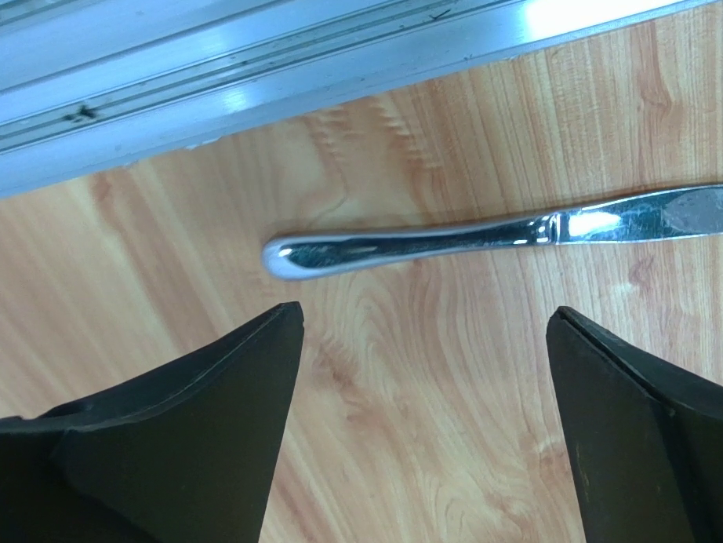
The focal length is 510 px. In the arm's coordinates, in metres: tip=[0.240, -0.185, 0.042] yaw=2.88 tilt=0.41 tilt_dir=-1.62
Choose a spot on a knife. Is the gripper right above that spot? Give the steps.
Knife: at (553, 228)
Spot straight below the gripper: (430, 269)
Offset right in the image ≈ 0.040 m
Offset up in the image ≈ 0.018 m
Image right, in the arm's axes = (cos(yaw), sin(yaw)) = (cos(2.88), sin(2.88)) = (-0.966, 0.259)
Image up, in the arm's axes = (-sin(yaw), cos(yaw)) = (-0.259, -0.966)
Move = offset right × image right + offset up × image up = 0.040 × (-0.966, 0.259) + 0.018 × (-0.259, -0.966) = (-0.043, -0.007) m
Target = tip + move = (0.240, -0.185) + (-0.043, -0.007) = (0.197, -0.192) m
Distance to move = √((-0.043)² + (-0.007)²) = 0.044 m
Lined up (within 0.02 m)? 0.044 ≥ 0.02, so no
